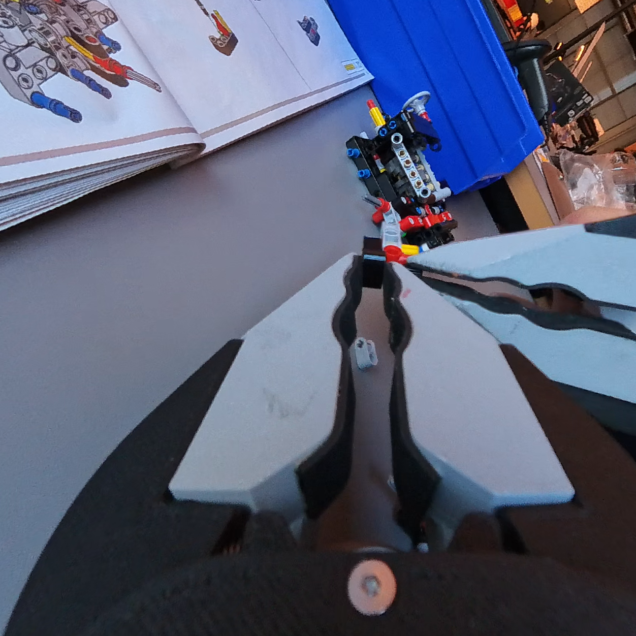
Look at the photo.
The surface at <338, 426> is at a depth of 0.076 metres.
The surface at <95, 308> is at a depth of 0.126 metres.
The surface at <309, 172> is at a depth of 0.233 metres.
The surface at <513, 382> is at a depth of 0.080 metres.
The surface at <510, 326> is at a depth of 0.144 metres.
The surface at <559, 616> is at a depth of 0.045 metres.
